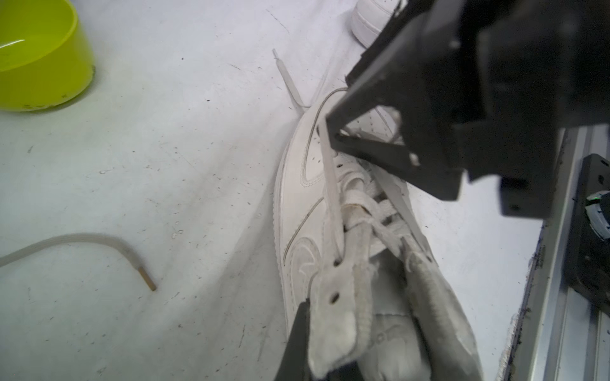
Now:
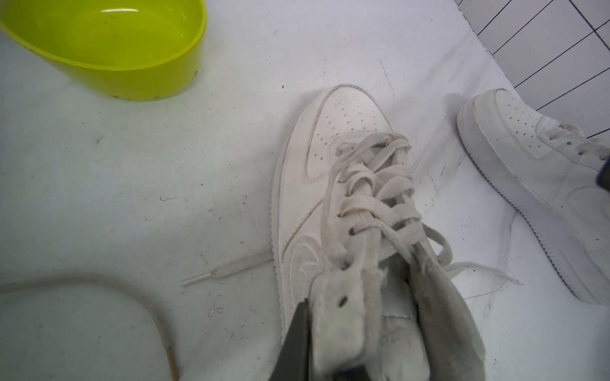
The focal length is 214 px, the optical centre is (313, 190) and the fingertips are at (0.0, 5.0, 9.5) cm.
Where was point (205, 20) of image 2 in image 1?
[76, 14]
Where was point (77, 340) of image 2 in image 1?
[64, 288]
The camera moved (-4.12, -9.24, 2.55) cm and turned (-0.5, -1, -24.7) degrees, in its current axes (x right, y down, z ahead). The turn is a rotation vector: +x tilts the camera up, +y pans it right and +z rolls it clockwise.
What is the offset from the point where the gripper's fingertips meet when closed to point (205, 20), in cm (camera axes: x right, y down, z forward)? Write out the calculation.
Same point in image 1: (76, 14)
Lens distortion: small
Without the rotation = (76, 14) rotated by (0.5, 1, 24.7) degrees = (176, -68)
Disparity in y = -68 - 20 = -88 px
Pixels from centre = -68 - 190 = -258 px
Depth = (focal length · move down - pixels from centre · move ahead) / disparity = (214 · (-9.24) - (-258) · 2.55) / (-88) = (-1977.36 - (-657.9)) / (-88) = -1319.46 / (-88) = 15.0 cm
Right of the camera ≈ -7.6 cm
Down from the camera ≈ -11.2 cm
From the fingertips = (right, down, depth) - fingertips = (-7.6, -11.2, 15.0) - (0.0, 5.0, 9.5) = (-7.6, -16.2, 5.5) cm
Between the fingers? no
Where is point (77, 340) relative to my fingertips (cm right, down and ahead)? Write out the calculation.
Same point in image 1: (64, 288)
Lens distortion: small
Without the rotation = (64, 288) rotated by (0.5, 1, 24.7) degrees = (56, 174)
Disparity in y = 174 - 340 = -166 px
Pixels from centre = 174 - 190 = -16 px
Depth = (focal length · move down - pixels from centre · move ahead) / disparity = (214 · (-9.24) - (-16) · 2.55) / (-166) = (-1977.36 - (-40.8)) / (-166) = -1936.56 / (-166) = 11.7 cm
Right of the camera ≈ -13.0 cm
Down from the camera ≈ 7.6 cm
From the fingertips = (right, down, depth) - fingertips = (-13.0, 7.6, 11.7) - (0.0, 5.0, 9.5) = (-13.0, 2.6, 2.2) cm
Between the fingers? no
